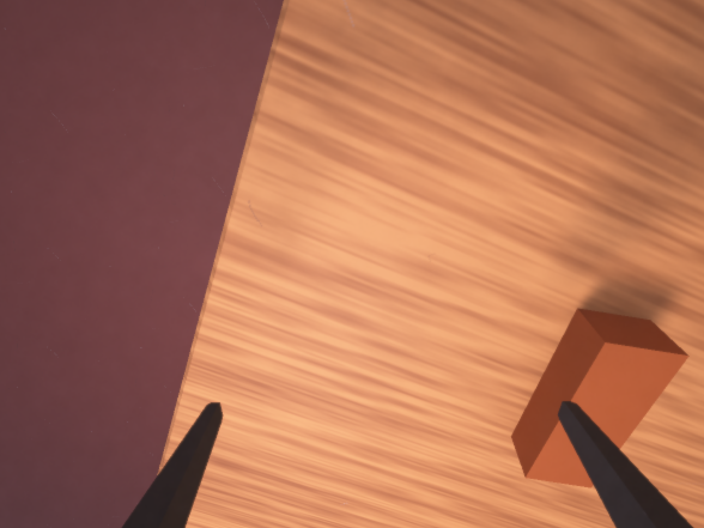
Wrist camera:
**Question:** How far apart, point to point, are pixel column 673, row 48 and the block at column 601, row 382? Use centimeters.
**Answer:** Roughly 10.1 cm.

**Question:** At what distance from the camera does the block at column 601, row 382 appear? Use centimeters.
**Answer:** Roughly 12.4 cm.

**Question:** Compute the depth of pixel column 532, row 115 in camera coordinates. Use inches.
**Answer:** Roughly 4.1 in.

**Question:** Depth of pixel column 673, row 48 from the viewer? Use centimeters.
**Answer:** Roughly 9.4 cm.

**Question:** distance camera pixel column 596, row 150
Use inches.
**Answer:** Roughly 4.2 in.

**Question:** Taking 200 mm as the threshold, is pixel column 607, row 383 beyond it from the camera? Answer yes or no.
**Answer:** No.

